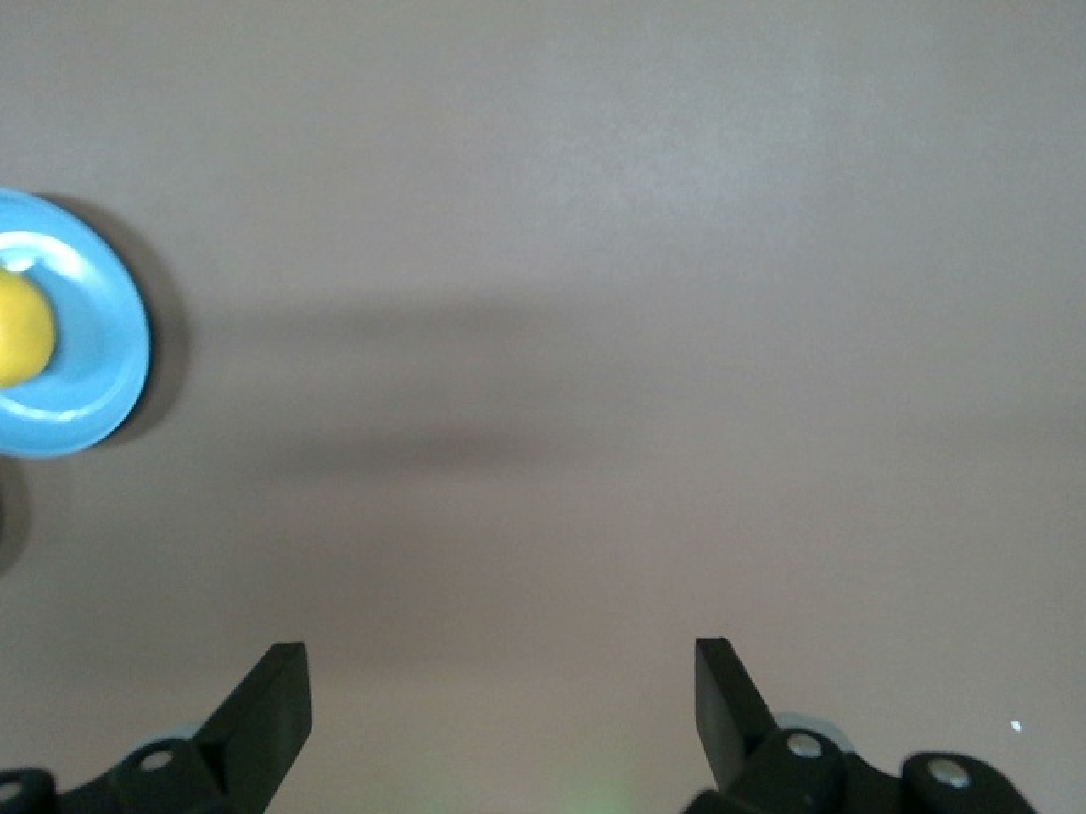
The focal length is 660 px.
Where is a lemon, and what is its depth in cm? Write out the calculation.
Pixel: (27, 329)
Edges: (27, 280), (27, 379)
Apparent span = 379 - 280 = 99 px
True span: about 7.2 cm
Depth = focal length * true span / apparent span = 660 * 7.2 / 99 = 48.0 cm
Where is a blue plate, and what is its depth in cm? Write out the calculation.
Pixel: (58, 414)
Edges: (75, 217), (75, 450)
Apparent span = 450 - 217 = 233 px
True span: about 17.8 cm
Depth = focal length * true span / apparent span = 660 * 17.8 / 233 = 50.4 cm
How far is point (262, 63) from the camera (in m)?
0.455
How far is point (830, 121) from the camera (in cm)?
45.5
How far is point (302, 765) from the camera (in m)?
0.613
